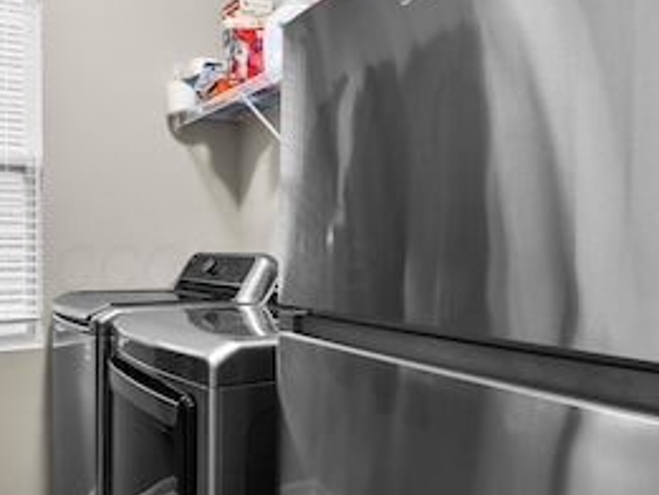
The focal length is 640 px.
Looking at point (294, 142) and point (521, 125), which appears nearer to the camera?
point (521, 125)

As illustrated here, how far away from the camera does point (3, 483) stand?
2.28 meters

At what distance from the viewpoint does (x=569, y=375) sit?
71cm

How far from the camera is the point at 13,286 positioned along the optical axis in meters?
2.33

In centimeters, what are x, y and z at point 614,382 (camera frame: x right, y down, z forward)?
(26, 13, 67)

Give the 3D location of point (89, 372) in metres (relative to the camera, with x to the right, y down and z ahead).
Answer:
(-0.73, 0.38, 1.80)

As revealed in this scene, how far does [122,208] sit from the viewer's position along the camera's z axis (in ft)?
8.43

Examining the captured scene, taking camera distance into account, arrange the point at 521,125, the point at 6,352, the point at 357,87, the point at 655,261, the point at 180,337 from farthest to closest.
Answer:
the point at 6,352
the point at 180,337
the point at 357,87
the point at 521,125
the point at 655,261

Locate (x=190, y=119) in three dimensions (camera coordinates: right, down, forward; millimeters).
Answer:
(-615, -540, 2658)

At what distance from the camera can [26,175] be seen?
2363 mm

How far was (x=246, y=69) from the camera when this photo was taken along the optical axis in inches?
91.3

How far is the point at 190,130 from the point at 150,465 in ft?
5.56

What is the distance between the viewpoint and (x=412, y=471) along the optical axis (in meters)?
0.83

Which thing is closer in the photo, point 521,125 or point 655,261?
point 655,261

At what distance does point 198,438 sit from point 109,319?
687 mm

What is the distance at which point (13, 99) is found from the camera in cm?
235

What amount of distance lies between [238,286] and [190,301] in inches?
7.1

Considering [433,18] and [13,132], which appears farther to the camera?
[13,132]

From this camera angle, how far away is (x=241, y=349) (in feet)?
3.97

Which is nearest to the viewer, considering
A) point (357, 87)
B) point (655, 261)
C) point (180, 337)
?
point (655, 261)

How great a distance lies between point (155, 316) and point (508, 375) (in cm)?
116

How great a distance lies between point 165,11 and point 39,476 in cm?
203

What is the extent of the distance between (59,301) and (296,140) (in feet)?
4.94
